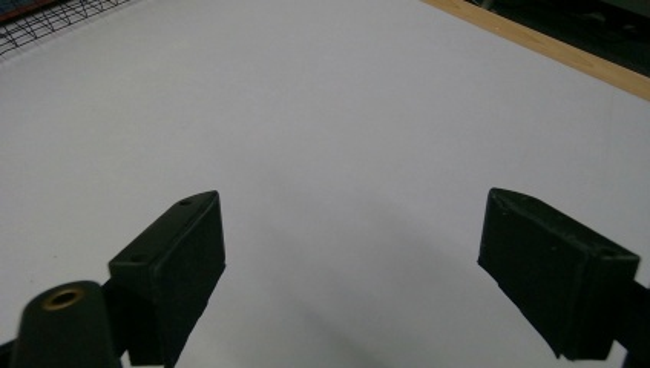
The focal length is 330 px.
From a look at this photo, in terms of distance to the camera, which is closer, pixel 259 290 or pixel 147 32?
pixel 259 290

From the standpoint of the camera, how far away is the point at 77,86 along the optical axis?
0.741 feet

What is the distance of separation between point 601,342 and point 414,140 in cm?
16.8

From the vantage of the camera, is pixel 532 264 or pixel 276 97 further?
pixel 276 97

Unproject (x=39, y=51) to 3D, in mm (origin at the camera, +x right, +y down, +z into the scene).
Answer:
(-209, -97, 242)

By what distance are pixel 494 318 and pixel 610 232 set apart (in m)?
0.10

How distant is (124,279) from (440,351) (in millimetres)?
143

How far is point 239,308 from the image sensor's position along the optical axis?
0.516 feet

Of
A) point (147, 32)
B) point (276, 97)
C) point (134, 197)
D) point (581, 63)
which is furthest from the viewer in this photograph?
point (581, 63)

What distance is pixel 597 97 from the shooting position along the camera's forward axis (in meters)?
0.26

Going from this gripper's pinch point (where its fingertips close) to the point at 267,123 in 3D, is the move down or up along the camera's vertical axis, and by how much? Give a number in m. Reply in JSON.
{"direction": "up", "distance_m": 0.047}

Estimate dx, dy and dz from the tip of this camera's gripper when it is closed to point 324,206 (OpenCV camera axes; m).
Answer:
(-0.009, 0.006, 0.079)

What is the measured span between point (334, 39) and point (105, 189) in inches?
8.02

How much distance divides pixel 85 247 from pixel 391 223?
0.16m

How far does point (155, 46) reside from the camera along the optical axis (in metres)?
0.26

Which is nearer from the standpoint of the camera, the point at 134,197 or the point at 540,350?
the point at 540,350

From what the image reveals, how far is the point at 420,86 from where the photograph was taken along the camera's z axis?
0.25 m

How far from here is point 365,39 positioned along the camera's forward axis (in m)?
0.28

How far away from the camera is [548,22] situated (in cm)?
153.8

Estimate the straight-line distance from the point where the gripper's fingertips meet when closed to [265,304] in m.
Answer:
0.08

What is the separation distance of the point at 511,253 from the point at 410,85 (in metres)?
0.19

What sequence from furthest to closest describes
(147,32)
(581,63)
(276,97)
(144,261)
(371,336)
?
(581,63), (147,32), (276,97), (371,336), (144,261)

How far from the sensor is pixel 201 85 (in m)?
0.24

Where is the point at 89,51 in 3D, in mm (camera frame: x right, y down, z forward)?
(-175, -99, 247)

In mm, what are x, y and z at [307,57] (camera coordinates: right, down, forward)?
(-13, -100, 263)

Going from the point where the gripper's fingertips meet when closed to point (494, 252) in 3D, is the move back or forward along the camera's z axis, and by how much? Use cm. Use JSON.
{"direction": "back", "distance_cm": 2.1}

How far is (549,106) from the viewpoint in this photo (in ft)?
0.83
